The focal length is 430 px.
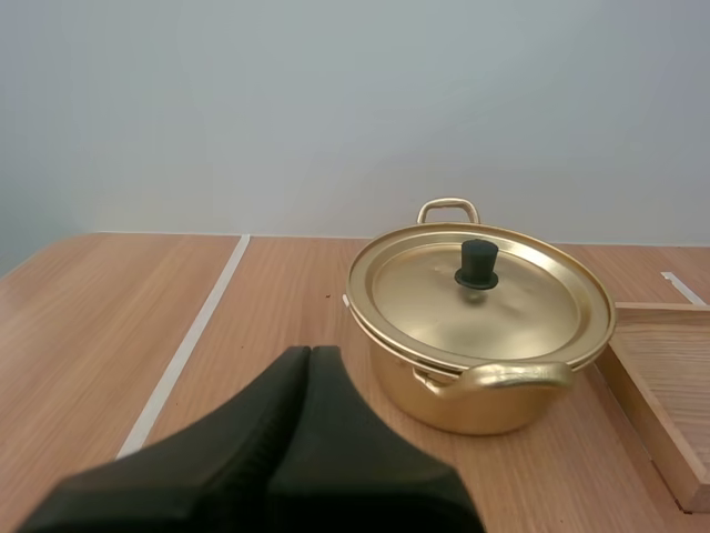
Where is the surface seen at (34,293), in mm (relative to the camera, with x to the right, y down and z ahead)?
(-304, 26, 395)

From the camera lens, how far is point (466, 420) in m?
0.252

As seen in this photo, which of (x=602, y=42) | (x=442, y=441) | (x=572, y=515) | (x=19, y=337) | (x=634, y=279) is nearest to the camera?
(x=572, y=515)

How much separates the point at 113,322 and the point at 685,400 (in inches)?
17.01

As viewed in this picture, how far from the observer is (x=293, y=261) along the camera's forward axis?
1.485 ft

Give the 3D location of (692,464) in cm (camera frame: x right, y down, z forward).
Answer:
(17.5, 10.6, 22.7)

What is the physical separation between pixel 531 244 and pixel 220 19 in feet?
1.105

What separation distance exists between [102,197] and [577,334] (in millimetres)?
493

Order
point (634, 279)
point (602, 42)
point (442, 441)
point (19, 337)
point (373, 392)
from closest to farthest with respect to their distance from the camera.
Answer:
point (442, 441), point (373, 392), point (19, 337), point (602, 42), point (634, 279)

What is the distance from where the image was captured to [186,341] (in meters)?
0.342

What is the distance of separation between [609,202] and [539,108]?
13.6 cm

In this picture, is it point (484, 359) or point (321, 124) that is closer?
point (484, 359)

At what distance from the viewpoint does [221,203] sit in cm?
48.3

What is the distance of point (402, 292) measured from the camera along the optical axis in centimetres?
28.1

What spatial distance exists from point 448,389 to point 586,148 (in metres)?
0.334

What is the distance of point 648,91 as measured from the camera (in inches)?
16.07

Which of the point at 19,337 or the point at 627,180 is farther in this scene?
the point at 627,180

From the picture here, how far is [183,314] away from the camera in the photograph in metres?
0.372

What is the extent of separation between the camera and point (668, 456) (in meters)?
0.242

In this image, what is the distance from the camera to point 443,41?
0.393 metres

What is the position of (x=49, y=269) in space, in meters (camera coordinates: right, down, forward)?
(-0.318, 0.004, 0.433)

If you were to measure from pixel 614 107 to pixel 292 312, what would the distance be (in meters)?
0.365

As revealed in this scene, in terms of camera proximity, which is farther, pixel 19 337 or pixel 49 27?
pixel 49 27
